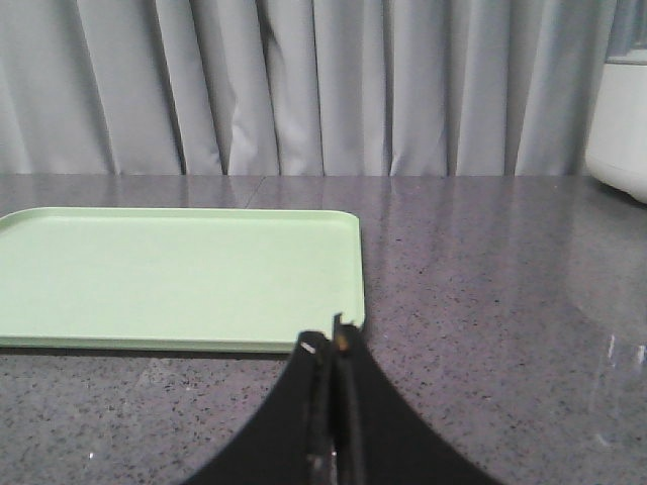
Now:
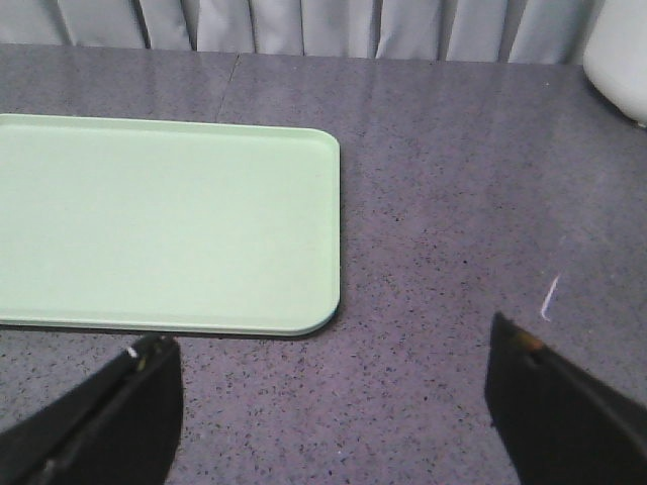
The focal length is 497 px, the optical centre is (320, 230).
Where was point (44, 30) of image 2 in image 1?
[94, 162]
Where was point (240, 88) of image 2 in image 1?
[265, 193]
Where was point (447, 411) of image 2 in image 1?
[495, 419]
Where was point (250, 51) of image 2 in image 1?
[275, 173]
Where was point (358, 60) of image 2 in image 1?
[374, 177]
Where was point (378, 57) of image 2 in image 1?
[392, 174]
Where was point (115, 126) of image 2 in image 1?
[148, 216]
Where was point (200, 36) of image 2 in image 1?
[231, 162]
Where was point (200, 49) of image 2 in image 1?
[230, 173]
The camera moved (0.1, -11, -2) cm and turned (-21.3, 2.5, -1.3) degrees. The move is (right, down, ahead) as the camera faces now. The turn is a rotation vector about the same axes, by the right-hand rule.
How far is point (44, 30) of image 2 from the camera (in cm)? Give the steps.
In image 1: (94, 162)
Lens distortion: small
Corrected for the turn = (94, 162) rotated by (21.3, -2.5, 1.3) degrees = (38, -58)
Parallax in y = -58 − 30 = -88 px
Pixels from centre = -58 − 230 = -288 px
Depth = (focal length × move down − pixels from centre × move ahead) / parallax = (497 × (-11) − (-288) × (-2)) / (-88) = (-5467 − 576) / (-88) = -6043 / (-88) = 68.7 cm
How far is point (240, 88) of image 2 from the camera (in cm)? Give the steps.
In image 1: (265, 193)
Lens distortion: small
Corrected for the turn = (265, 193) rotated by (21.3, -2.5, 1.3) degrees = (239, -10)
Parallax in y = -10 − 88 = -98 px
Pixels from centre = -10 − 230 = -240 px
Depth = (focal length × move down − pixels from centre × move ahead) / parallax = (497 × (-11) − (-240) × (-2)) / (-98) = (-5467 − 480) / (-98) = -5947 / (-98) = 60.7 cm
